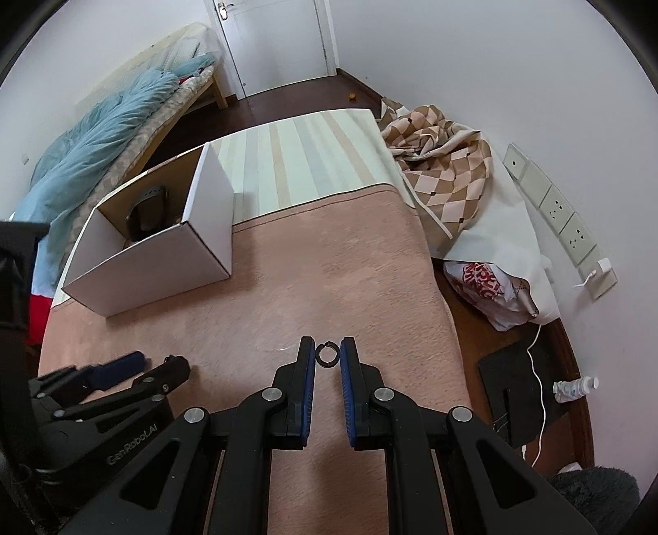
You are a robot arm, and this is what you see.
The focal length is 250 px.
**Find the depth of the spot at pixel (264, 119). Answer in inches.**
56.5

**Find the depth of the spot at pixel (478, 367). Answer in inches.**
19.7

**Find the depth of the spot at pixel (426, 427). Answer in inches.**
2.4

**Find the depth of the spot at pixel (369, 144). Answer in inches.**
11.3

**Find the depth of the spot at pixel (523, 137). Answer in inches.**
17.1

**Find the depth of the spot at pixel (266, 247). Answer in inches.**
8.3

